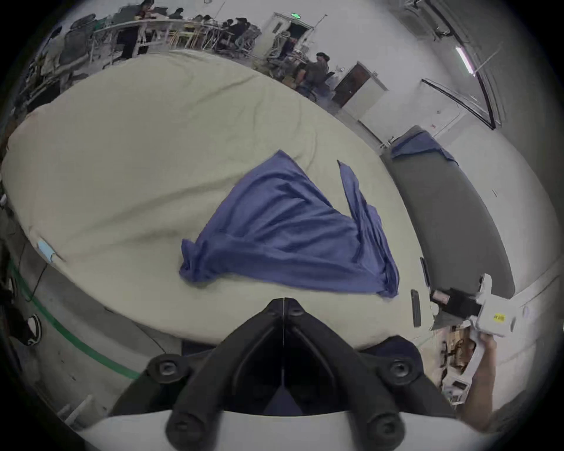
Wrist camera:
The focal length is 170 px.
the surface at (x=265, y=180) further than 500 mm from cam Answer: Nope.
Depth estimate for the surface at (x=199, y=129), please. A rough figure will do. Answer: 324 mm.
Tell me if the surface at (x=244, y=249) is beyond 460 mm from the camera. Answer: Nope.
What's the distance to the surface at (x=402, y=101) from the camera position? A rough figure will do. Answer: 4498 mm.
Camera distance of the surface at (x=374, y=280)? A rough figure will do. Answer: 380 mm.
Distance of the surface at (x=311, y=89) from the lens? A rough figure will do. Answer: 3301 mm.
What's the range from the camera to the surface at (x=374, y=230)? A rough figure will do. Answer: 488 mm.
